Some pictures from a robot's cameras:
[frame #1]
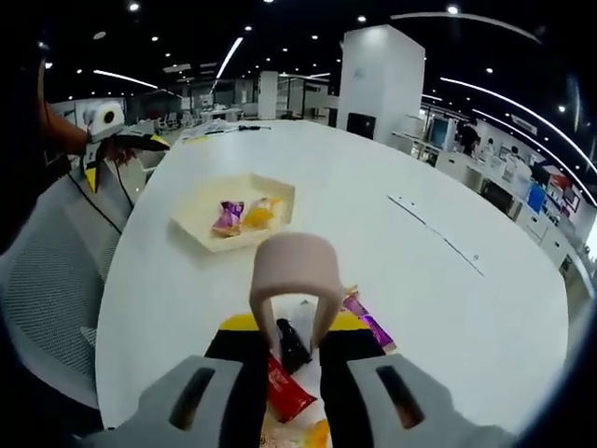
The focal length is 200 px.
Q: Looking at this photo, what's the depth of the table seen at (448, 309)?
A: about 185 millimetres
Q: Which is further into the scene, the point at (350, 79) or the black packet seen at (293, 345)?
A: the point at (350, 79)
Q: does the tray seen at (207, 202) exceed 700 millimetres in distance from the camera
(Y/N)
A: N
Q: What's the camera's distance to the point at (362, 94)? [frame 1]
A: about 2484 millimetres
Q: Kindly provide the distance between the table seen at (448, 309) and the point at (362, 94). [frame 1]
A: about 3294 millimetres
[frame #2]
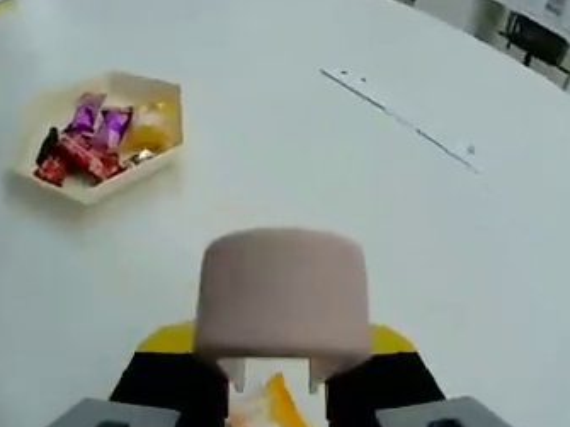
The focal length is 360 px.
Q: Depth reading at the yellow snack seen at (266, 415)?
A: about 206 millimetres
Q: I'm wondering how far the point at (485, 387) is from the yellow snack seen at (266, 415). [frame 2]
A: about 174 millimetres
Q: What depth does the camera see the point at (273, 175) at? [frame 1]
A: about 491 millimetres
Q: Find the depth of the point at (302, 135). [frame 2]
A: about 415 millimetres
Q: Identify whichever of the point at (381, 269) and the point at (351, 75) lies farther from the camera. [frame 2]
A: the point at (351, 75)
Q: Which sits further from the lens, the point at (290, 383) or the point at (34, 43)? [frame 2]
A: the point at (34, 43)
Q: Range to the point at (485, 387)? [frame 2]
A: about 234 millimetres
